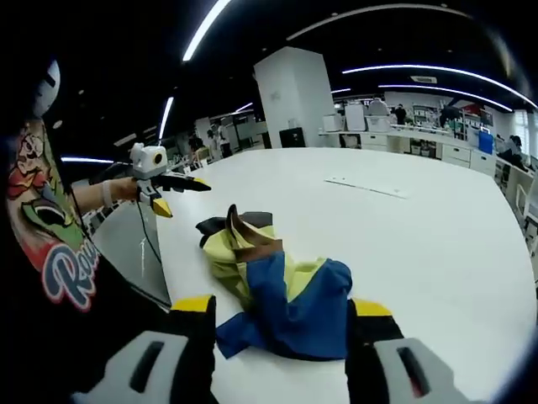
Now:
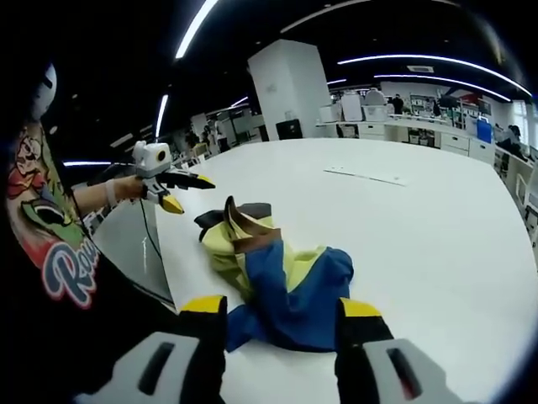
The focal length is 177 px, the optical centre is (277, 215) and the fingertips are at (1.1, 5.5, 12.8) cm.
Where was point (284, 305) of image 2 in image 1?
[284, 315]
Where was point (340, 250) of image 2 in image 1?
[339, 262]
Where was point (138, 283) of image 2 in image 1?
[137, 286]
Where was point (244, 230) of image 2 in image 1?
[246, 239]
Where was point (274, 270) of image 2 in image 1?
[275, 280]
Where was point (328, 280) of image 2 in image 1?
[327, 291]
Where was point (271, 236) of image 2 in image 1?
[273, 246]
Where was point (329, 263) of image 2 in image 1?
[328, 275]
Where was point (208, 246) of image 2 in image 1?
[209, 253]
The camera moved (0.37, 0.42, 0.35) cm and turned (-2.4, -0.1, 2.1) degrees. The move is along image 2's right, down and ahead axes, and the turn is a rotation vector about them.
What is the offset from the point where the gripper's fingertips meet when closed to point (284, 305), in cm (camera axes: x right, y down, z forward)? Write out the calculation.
Same point in image 1: (284, 315)
Lens distortion: too large to triangulate
Estimated depth ≈ 16.1 cm
Right of the camera ≈ 0.6 cm
Down from the camera ≈ 8.9 cm
From the fingertips = (right, down, depth) − fingertips = (0.6, 8.9, 16.1) − (1.1, 5.5, 12.8) = (-0.5, 3.4, 3.3) cm
Between the fingers? no
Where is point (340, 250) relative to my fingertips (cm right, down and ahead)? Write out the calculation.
Same point in image 1: (339, 262)
Lens distortion: small
With the camera's turn undone = (339, 262) rotated by (2.4, 0.1, -2.1) degrees = (340, 252)
Disparity in y = 252 − 250 = 2 px, too small to triangulate
Estimated depth ≈ 23.3 cm
Right of the camera ≈ 8.6 cm
Down from the camera ≈ 4.8 cm
From the fingertips = (right, down, depth) − fingertips = (8.6, 4.8, 23.3) − (1.1, 5.5, 12.8) = (7.5, -0.7, 10.5) cm
Between the fingers? no
